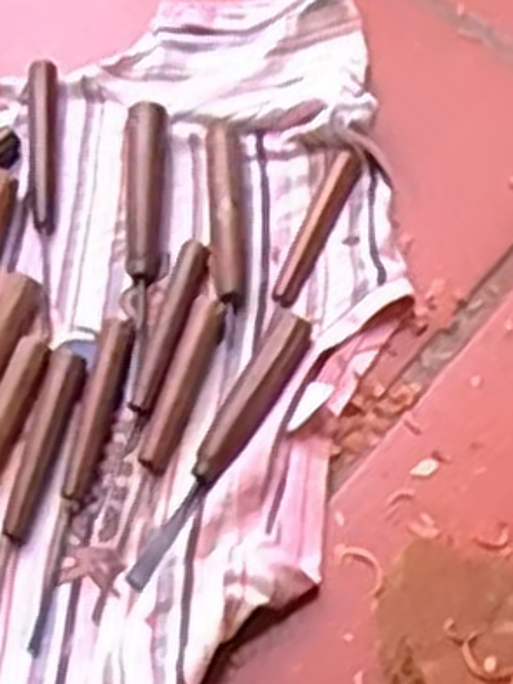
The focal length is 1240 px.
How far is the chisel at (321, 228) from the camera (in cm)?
72.7
